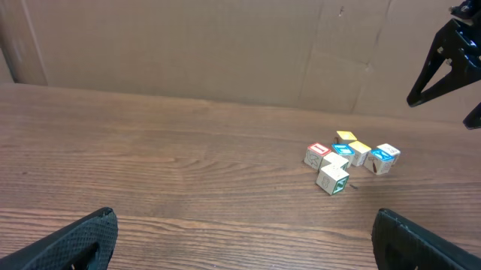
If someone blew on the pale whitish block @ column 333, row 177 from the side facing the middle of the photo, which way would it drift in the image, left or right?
right
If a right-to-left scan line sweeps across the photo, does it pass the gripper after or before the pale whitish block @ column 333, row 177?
after
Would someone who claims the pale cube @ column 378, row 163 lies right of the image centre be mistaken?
no
